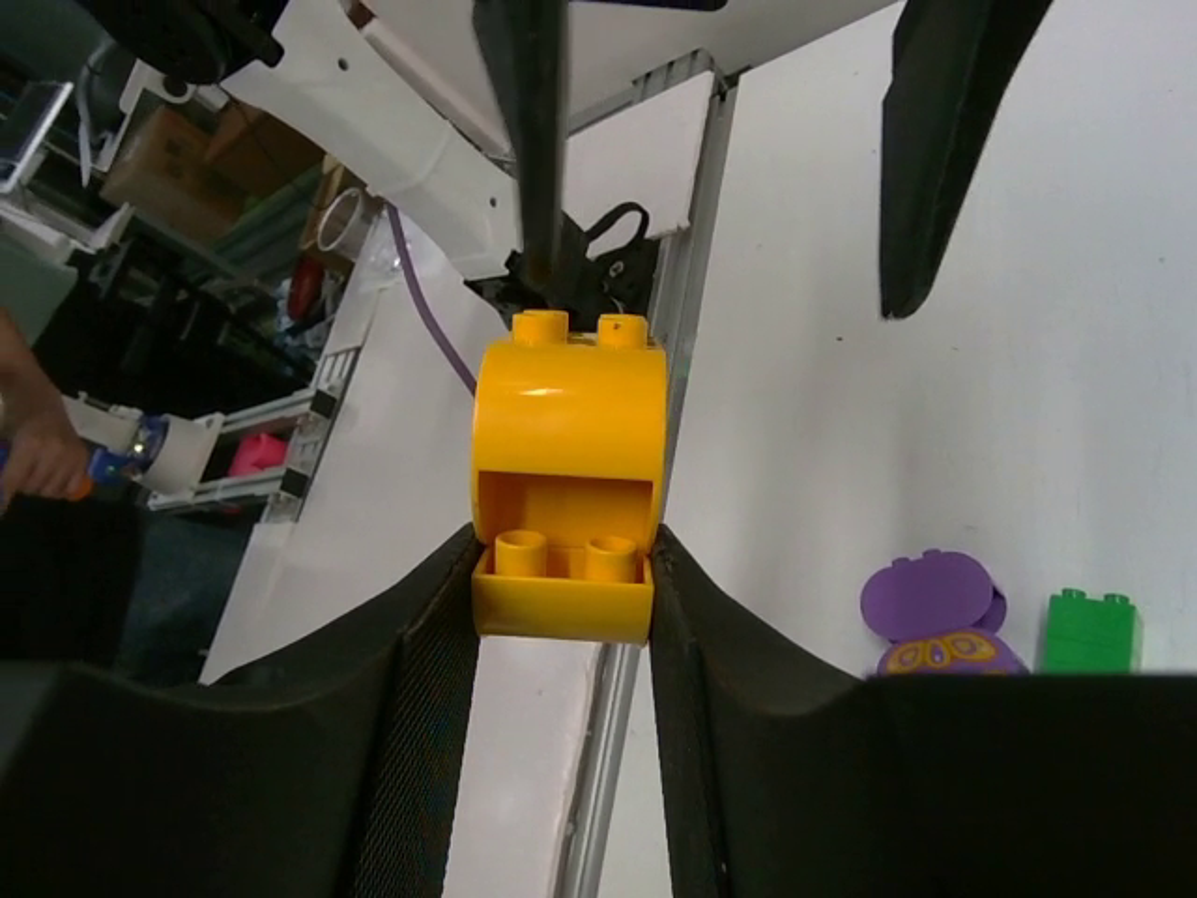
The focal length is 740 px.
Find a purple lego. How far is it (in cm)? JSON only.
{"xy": [937, 607], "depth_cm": 35.3}
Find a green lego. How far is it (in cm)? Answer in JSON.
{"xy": [1095, 635], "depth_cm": 30.9}
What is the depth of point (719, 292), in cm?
58.0
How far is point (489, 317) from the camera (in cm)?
77.5
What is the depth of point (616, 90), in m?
0.798
